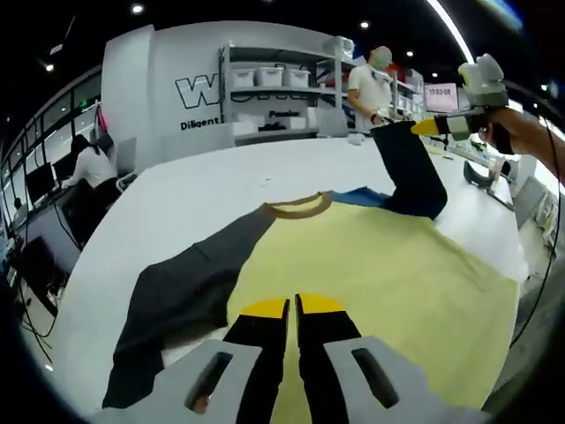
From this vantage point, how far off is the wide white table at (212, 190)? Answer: It's 16.8 inches away.
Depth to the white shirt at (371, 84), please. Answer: Roughly 45.9 inches.
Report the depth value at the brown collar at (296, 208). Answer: 12.9 inches, roughly.
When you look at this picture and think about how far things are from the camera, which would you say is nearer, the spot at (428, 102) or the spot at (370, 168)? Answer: The spot at (370, 168) is the nearer one.
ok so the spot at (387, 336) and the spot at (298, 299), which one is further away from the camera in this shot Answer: The spot at (387, 336) lies farther out.
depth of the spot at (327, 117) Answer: Close to 84.5 inches.
